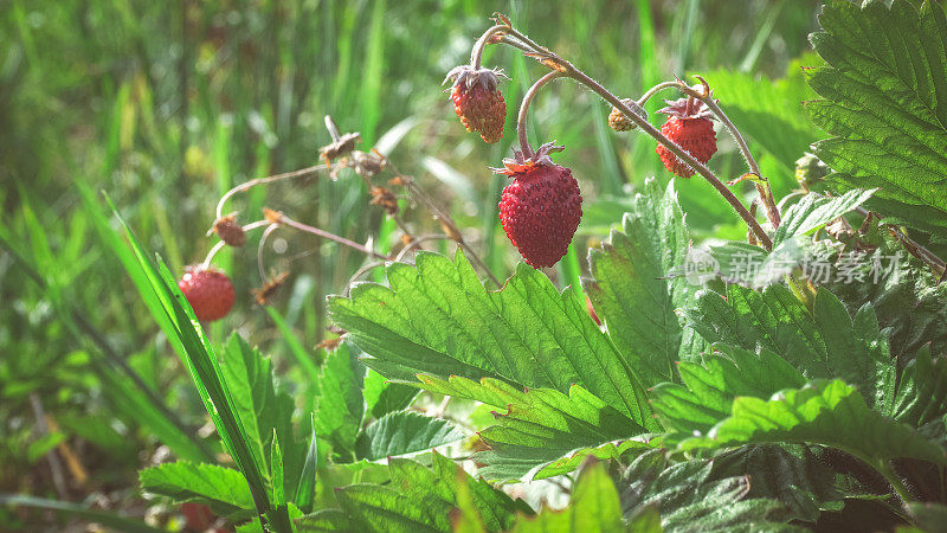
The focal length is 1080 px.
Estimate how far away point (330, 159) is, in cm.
19.2
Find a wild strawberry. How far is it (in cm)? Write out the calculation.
Position in the image: (540, 206)
Opposite edges: (536, 151), (546, 265)
Apparent size = sqrt((546 - 536)^2 + (265 - 151)^2) = 114 px
Physical size ≈ 1.6 cm
Distance from the camera = focal length * physical size / apparent size = 1080 * 1.6 / 114 = 15.2 cm
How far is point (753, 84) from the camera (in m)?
0.204
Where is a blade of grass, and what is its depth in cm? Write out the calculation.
Position in the image: (200, 365)
Opposite edges: (108, 199), (269, 509)
Apparent size = sqrt((269 - 108)^2 + (509 - 199)^2) = 349 px
Physical size ≈ 4.5 cm
Distance from the camera = focal length * physical size / apparent size = 1080 * 4.5 / 349 = 13.9 cm
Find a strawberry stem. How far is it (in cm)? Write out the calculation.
Position in the image: (636, 119)
Opposite edges: (491, 29), (771, 239)
Apparent size = sqrt((771 - 491)^2 + (239 - 29)^2) = 350 px
Physical size ≈ 4.7 cm
Distance from the camera = focal length * physical size / apparent size = 1080 * 4.7 / 350 = 14.5 cm
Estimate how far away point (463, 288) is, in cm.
14.3
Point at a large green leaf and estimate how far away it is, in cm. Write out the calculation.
Position in the image: (485, 332)
Opposite edges: (329, 299), (630, 367)
Apparent size = sqrt((630 - 329)^2 + (367 - 299)^2) = 309 px
Physical size ≈ 4.1 cm
Distance from the camera = focal length * physical size / apparent size = 1080 * 4.1 / 309 = 14.3 cm
